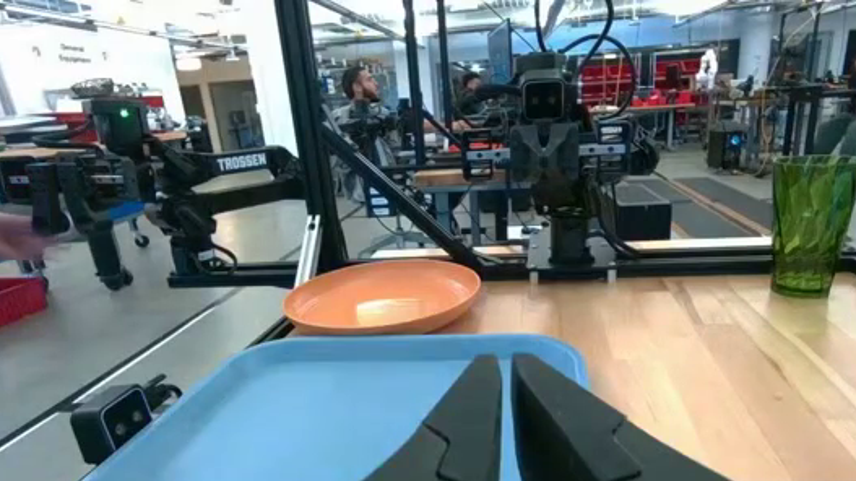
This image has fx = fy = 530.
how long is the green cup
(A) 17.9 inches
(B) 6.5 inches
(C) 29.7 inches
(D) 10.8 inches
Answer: B
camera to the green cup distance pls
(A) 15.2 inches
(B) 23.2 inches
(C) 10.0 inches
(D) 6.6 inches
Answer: B
